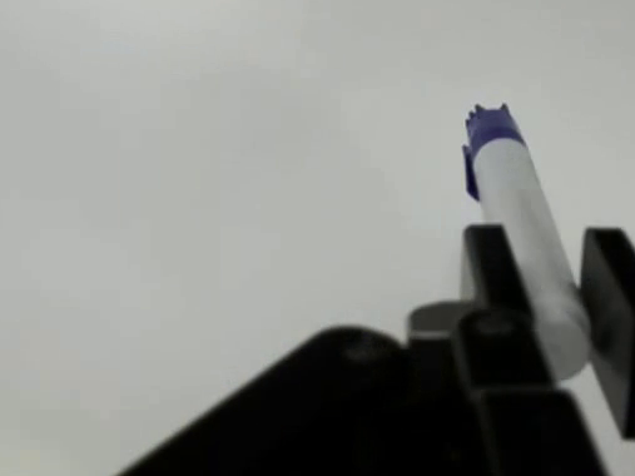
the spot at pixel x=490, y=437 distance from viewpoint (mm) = 97
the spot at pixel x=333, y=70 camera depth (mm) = 404
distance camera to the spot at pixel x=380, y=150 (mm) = 393
